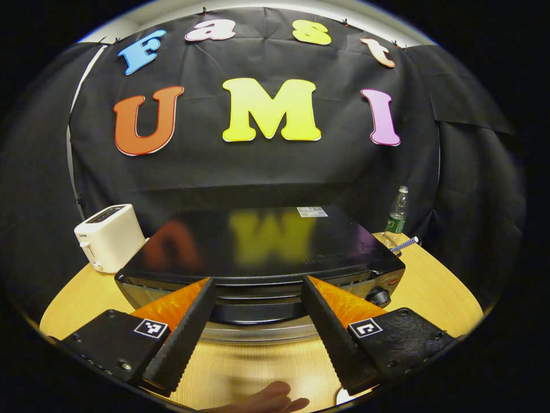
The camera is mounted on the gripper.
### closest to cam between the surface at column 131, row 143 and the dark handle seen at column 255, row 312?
the dark handle seen at column 255, row 312

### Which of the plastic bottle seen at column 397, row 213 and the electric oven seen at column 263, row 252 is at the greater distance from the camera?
the plastic bottle

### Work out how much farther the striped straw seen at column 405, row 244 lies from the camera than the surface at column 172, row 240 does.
~114 millimeters

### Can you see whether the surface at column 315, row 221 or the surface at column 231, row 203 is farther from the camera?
the surface at column 231, row 203

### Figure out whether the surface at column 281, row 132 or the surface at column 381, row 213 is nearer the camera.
the surface at column 281, row 132

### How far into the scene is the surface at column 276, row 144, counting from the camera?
~551 millimeters

